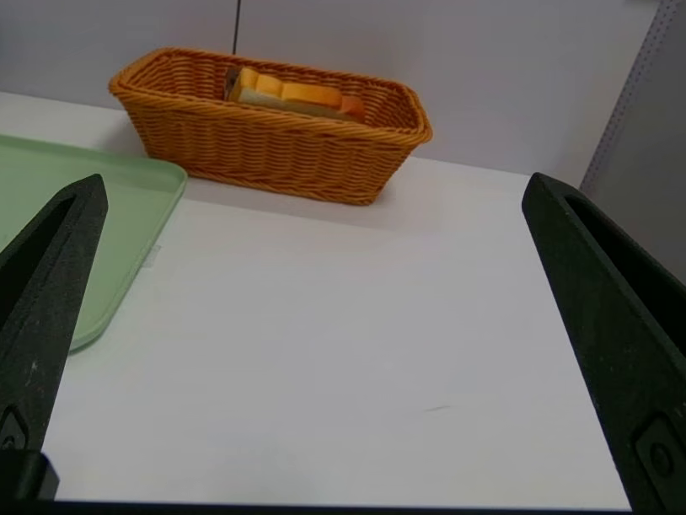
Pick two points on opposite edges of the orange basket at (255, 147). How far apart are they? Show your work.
Actual size ≈ 25.5 cm
Opposite edges: (122, 103), (413, 148)
Size in pixels = √((413 - 122)² + (148 - 103)²) = 294 px
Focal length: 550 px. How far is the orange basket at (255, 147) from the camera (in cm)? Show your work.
Distance = focal length · actual size / size in pixels = 550 · 25.5 / 294 = 47.7 cm
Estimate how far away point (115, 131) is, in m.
0.610
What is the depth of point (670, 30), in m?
0.653
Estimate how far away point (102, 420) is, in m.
0.271
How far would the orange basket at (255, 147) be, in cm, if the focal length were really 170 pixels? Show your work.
Distance = focal length · actual size / size in pixels = 170 · 25.5 / 294 = 14.7 cm
